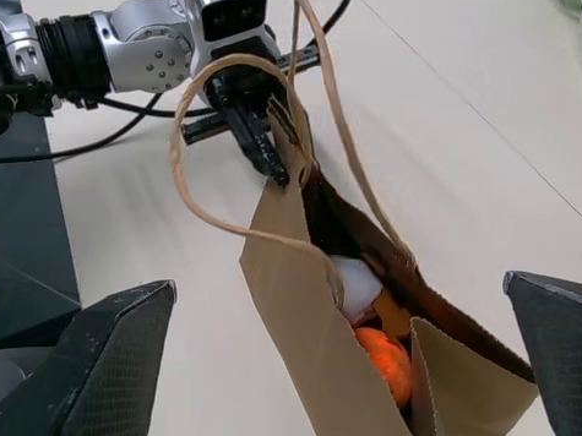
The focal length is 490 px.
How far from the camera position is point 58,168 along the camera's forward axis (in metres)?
0.447

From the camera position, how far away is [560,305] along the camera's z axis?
8.1 cm

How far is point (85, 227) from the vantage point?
0.409m

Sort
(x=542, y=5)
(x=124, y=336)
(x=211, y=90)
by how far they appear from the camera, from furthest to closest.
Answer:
(x=542, y=5), (x=211, y=90), (x=124, y=336)

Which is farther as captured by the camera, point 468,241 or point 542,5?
point 542,5

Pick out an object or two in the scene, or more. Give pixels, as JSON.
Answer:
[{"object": "orange carrot", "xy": [385, 361]}]

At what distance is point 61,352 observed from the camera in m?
0.067

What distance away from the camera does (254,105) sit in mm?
324

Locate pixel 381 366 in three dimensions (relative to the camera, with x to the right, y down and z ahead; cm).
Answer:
(4.3, 7.1, 22.7)

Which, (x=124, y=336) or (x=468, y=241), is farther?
(x=468, y=241)

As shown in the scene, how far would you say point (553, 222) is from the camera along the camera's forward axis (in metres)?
0.387

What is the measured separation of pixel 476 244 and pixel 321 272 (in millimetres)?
200

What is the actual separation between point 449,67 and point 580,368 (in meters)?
0.476

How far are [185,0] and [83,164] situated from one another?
0.221 m

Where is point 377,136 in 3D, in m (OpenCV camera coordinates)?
(0.081, -0.075, 0.452)

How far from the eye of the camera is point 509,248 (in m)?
0.375

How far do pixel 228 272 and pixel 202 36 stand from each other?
6.75 inches

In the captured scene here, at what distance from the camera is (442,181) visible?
16.42 inches
